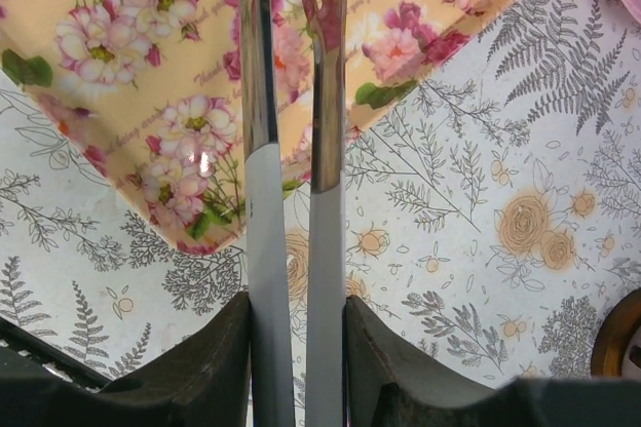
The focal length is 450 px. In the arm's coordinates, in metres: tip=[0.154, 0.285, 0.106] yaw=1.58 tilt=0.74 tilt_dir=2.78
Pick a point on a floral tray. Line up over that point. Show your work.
Floral tray: pixel (122, 64)
Where the gripper would land: (298, 305)
Offset right in the image ~ -0.054 m
Offset up in the image ~ 0.095 m
Image right, in the arm's axes = (cos(yaw), sin(yaw)) = (cos(1.58), sin(1.58)) = (-0.009, 1.000)
Image up, in the arm's axes = (-sin(yaw), cos(yaw)) = (-1.000, -0.009)
Move = offset right * image right + offset up * image up = -0.054 * (-0.009, 1.000) + 0.095 * (-1.000, -0.009) = (-0.095, -0.055) m
Goal = tip + move = (0.154, 0.285) + (-0.095, -0.055) = (0.059, 0.230) m
Length of the move = sqrt((-0.095)**2 + (-0.055)**2) = 0.110 m
Lined up before the move (within 0.02 m)? 0.110 >= 0.02, so no
